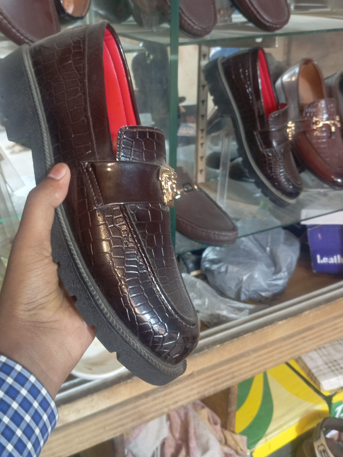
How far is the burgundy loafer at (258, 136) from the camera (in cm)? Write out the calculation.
Edges: (231, 55), (293, 203)
Actual span ~ 29.1 cm
Apparent span = sqrt((293 - 231)**2 + (203 - 55)**2) = 160 px
Focal length ~ 450 px
Depth = focal length * actual span / apparent span = 450 * 29.1 / 160 = 81.8 cm
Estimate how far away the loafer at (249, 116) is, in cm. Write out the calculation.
Edges: (231, 55), (290, 204)
Actual span ~ 29.1 cm
Apparent span = sqrt((290 - 231)**2 + (204 - 55)**2) = 160 px
Depth = focal length * actual span / apparent span = 450 * 29.1 / 160 = 81.8 cm
